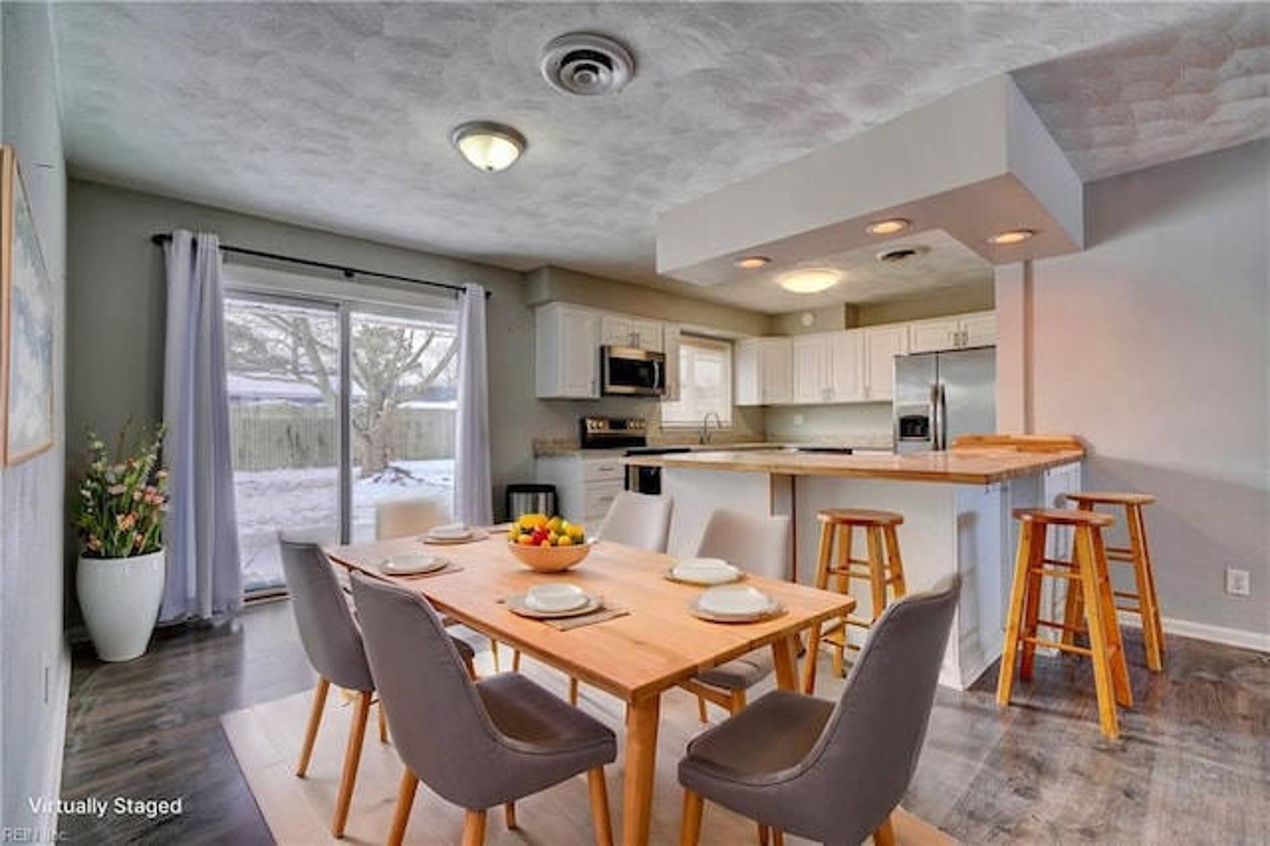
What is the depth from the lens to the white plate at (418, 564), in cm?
189.1
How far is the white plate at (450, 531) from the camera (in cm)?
239.8
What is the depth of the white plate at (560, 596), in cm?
149.4
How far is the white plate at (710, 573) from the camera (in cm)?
174.4
